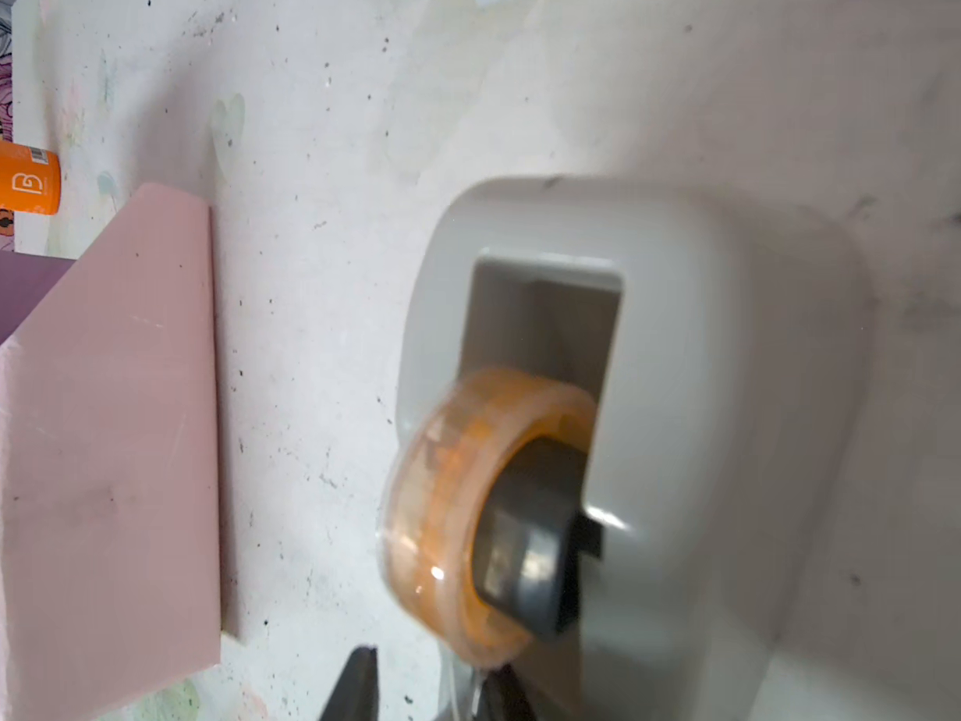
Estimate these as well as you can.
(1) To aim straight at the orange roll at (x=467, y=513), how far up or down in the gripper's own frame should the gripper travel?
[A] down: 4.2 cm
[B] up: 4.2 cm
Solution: [B] up: 4.2 cm
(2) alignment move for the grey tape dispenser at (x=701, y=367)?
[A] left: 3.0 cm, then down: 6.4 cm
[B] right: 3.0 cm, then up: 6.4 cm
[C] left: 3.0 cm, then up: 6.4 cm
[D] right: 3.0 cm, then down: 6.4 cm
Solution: [B] right: 3.0 cm, then up: 6.4 cm
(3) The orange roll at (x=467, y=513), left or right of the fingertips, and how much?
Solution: Right: 0.7 cm
